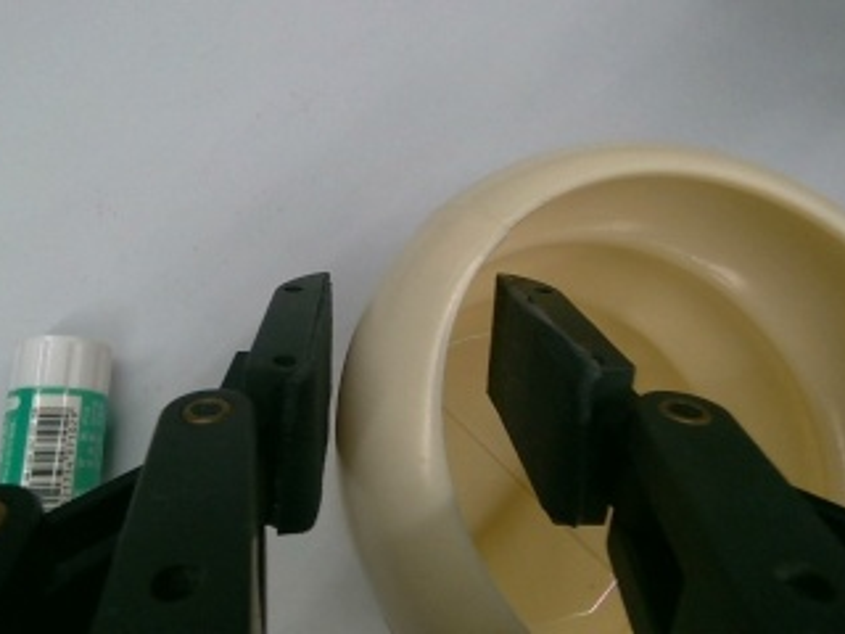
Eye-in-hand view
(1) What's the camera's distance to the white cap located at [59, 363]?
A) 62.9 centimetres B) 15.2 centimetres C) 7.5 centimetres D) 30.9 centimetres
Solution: B
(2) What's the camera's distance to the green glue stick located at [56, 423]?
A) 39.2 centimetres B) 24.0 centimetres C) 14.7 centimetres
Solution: C
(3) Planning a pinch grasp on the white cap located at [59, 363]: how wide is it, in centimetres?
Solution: 1.4 centimetres
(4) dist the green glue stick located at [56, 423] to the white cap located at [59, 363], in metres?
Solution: 0.016 metres
